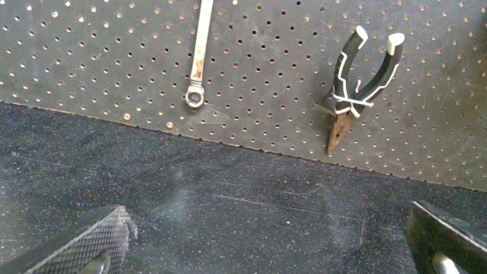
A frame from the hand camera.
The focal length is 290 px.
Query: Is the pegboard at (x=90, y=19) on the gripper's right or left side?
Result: left
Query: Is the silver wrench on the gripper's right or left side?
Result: left
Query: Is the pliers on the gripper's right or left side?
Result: right
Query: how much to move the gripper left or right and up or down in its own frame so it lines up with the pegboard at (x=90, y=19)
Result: 198 mm left; 29 mm up
